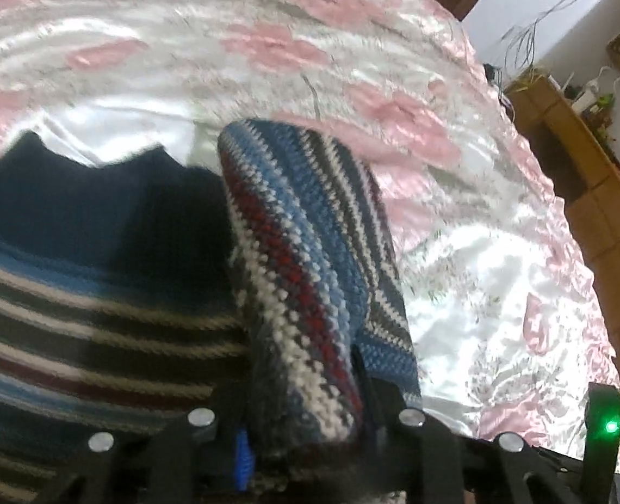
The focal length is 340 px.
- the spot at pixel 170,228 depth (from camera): 20.8 cm
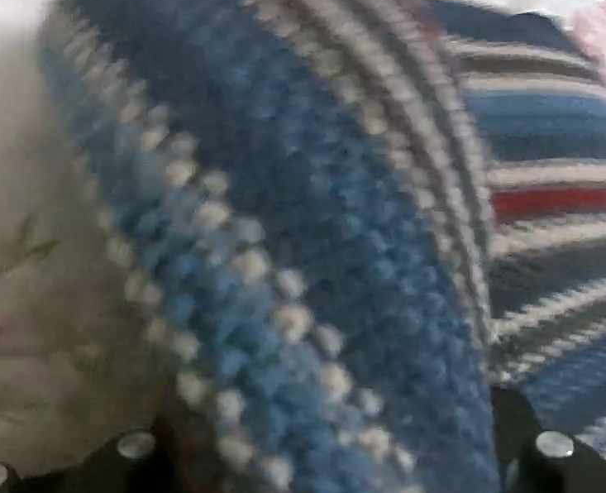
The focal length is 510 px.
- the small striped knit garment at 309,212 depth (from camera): 6.7 cm
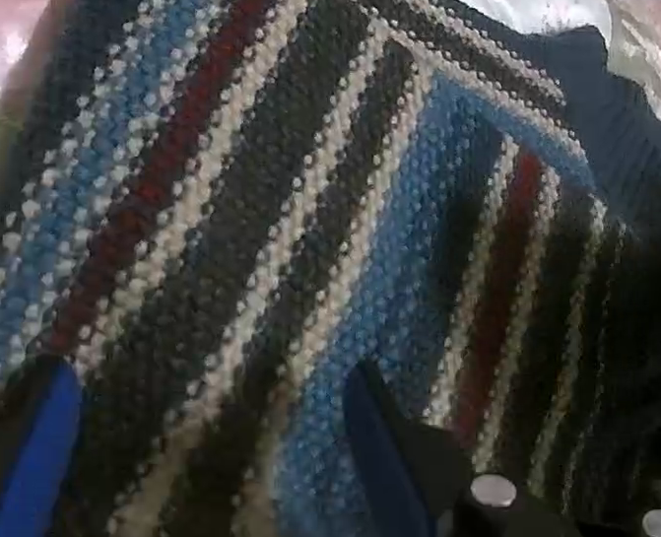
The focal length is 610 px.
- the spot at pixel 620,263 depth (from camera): 21.5 cm
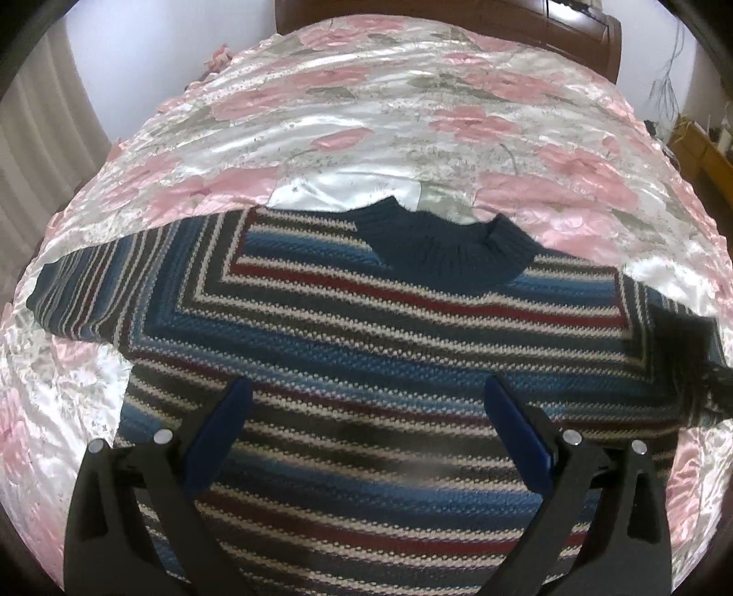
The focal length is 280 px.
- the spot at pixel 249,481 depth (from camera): 15.3 cm
